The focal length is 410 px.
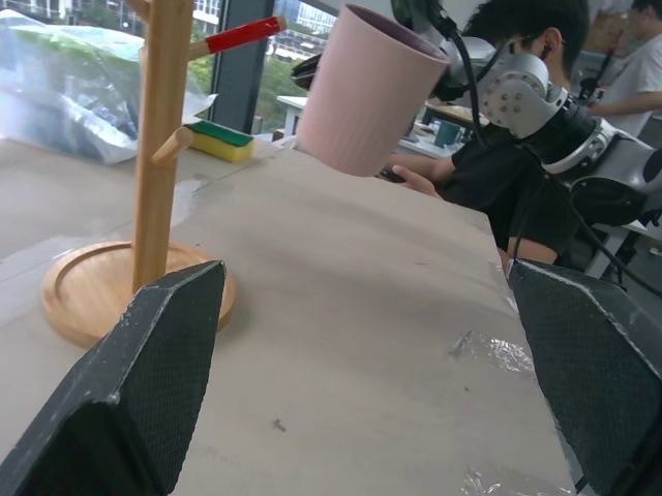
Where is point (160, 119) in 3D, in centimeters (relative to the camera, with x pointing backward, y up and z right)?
(-21.1, 6.8, -8.9)

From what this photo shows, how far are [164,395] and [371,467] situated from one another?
17.7 cm

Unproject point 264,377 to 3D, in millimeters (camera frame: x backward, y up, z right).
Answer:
(-244, -77, -41)

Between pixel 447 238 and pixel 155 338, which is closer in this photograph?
pixel 155 338

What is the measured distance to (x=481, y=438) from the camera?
0.251m

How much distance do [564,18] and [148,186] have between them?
935 millimetres

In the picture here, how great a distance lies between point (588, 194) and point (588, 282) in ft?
1.149

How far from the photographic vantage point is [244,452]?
197 millimetres

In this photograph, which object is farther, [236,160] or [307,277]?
[236,160]

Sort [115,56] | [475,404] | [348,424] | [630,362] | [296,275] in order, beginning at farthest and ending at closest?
[115,56]
[296,275]
[475,404]
[348,424]
[630,362]

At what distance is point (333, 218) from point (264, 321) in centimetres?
23.8

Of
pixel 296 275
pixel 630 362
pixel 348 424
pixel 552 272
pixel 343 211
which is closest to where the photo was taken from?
pixel 630 362

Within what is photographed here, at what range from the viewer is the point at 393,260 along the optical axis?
0.442 meters

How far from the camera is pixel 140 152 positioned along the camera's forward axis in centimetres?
21.8

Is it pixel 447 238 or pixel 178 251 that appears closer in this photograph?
pixel 178 251

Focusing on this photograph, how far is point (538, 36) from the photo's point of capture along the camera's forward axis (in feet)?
2.746

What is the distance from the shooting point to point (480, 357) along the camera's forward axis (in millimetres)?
329

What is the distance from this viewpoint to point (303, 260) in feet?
1.270

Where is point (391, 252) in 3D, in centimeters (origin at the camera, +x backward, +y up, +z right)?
(-45.7, -0.4, 6.5)

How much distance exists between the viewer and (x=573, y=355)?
0.241ft

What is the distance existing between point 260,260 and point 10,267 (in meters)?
0.178

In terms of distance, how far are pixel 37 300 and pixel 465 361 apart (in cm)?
29.8

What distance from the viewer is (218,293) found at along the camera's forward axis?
95mm
